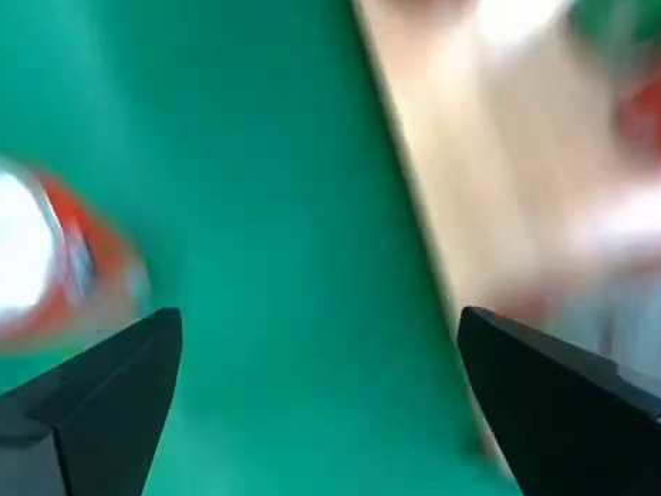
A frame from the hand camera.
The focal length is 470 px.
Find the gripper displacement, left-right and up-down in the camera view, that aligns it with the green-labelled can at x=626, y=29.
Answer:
17.2 cm to the right; 8.2 cm up.
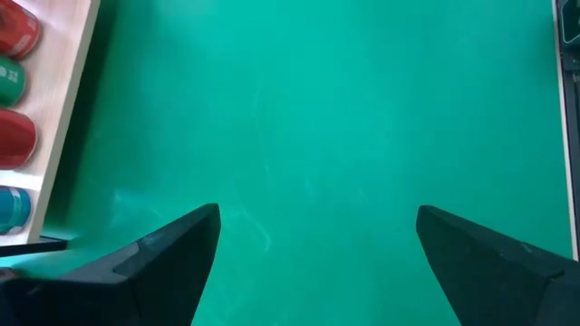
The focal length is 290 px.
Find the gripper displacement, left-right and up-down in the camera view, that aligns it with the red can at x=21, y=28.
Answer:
32.5 cm to the left; 9.0 cm up.
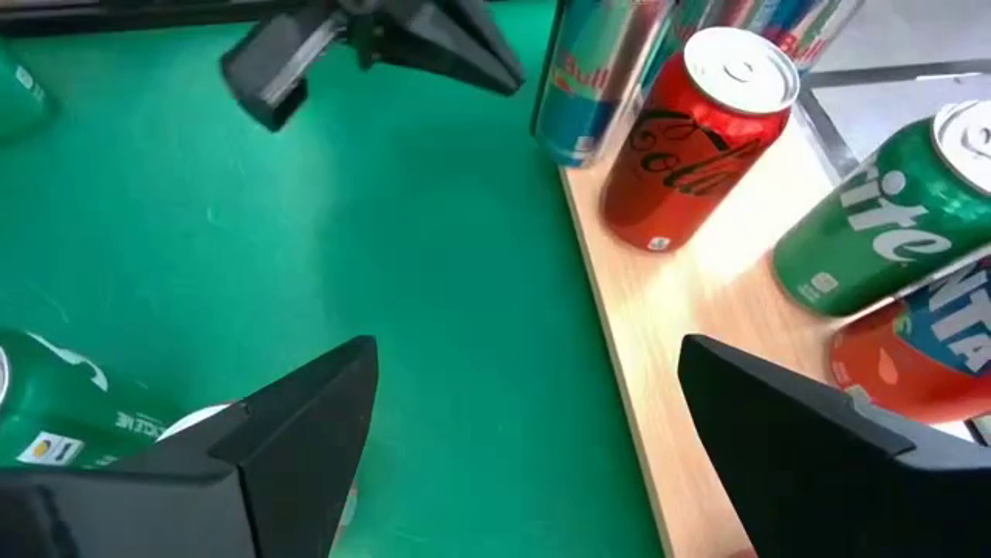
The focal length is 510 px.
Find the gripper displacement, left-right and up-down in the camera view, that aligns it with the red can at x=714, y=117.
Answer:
8.8 cm to the right; 4.3 cm up.
